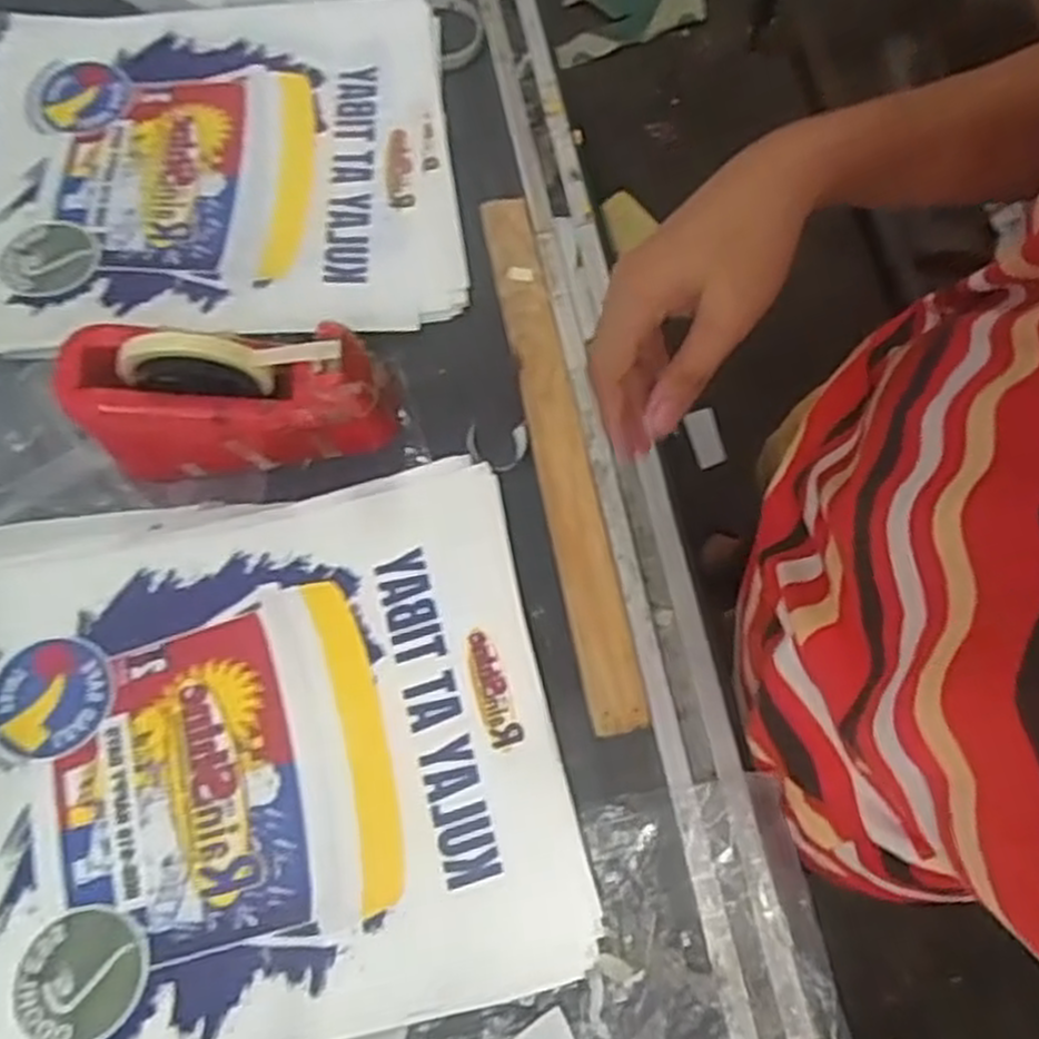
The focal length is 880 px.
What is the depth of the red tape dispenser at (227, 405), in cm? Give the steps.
Endpoints: (59, 402), (397, 402)
Real size ≈ 23.5 cm
Size in the image = 397 − 59 = 338 px
Distance from the camera = focal length × real size / size in the image = 880 × 23.5 / 338 = 61.2 cm
